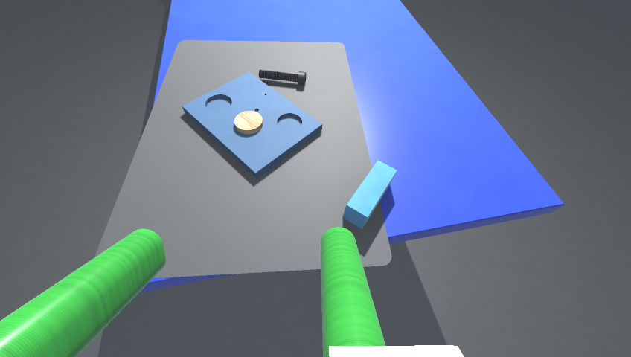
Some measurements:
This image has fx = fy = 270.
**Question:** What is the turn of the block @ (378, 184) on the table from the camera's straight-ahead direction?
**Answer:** 30°

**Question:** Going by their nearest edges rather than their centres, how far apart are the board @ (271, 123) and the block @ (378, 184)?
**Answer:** 0.115 m

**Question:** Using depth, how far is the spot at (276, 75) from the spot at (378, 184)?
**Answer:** 0.298 m

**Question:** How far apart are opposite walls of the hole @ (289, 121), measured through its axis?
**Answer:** 0.041 m

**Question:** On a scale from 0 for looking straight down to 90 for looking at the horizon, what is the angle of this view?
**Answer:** 34°

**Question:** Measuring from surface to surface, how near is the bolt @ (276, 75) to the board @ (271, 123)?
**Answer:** 0.007 m

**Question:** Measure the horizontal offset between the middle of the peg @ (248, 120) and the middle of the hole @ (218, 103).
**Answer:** 0.075 m

